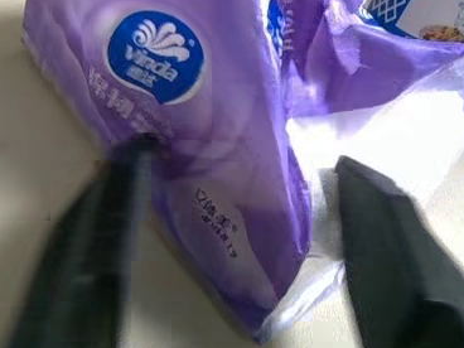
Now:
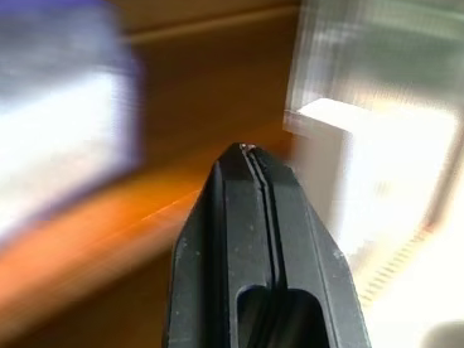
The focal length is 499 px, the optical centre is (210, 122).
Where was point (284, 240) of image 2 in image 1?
on the gripper
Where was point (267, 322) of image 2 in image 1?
on the gripper
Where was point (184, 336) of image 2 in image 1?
on the gripper
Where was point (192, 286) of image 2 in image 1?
on the gripper
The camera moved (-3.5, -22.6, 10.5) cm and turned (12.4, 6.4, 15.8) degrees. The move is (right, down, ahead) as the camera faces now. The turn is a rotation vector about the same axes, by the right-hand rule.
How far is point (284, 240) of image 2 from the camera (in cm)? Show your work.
Same point in image 1: it moves with the camera, so can't triangulate
Depth ≈ 7.5 cm
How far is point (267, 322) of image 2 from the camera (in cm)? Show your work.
Same point in image 1: it moves with the camera, so can't triangulate
Depth ≈ 7.1 cm
